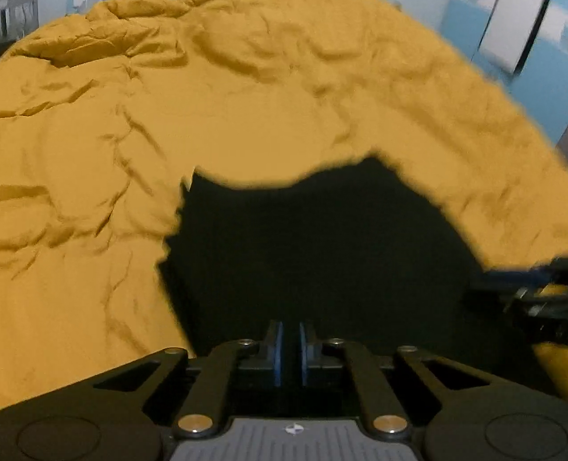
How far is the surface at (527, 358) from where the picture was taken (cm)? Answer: 19.4 centimetres
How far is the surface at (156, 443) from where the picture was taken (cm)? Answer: 4.9 centimetres
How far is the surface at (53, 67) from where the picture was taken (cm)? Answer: 53.8 centimetres
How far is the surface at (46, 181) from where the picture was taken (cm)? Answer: 29.0 centimetres
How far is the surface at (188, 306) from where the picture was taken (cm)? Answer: 21.1 centimetres
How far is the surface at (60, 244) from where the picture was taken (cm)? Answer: 25.1 centimetres
